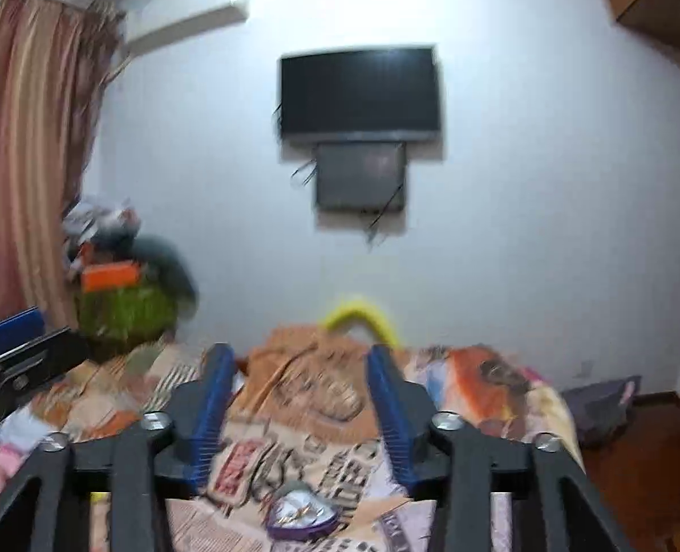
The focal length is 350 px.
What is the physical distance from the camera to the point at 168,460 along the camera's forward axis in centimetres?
6.7

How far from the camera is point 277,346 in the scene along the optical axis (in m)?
0.874

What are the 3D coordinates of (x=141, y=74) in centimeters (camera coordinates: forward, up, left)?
(167.6, 127.2, 119.9)

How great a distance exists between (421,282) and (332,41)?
4.001ft

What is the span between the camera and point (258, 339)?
1.820 metres

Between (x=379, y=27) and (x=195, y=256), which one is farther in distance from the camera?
(x=195, y=256)

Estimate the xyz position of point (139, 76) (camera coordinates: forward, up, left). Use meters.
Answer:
(1.681, 1.260, 1.217)

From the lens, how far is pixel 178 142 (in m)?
1.704

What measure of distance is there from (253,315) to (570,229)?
5.347 ft

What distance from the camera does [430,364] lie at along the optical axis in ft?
3.126

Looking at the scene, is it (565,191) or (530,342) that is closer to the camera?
(565,191)

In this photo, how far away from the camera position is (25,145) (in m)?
1.222

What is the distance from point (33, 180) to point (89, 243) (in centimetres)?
53.1

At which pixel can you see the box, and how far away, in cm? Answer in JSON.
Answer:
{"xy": [301, 516], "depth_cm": 39.9}

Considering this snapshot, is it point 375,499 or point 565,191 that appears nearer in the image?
point 375,499

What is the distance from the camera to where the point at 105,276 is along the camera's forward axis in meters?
1.390

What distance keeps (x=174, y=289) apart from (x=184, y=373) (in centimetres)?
79.5

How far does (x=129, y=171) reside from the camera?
1813mm
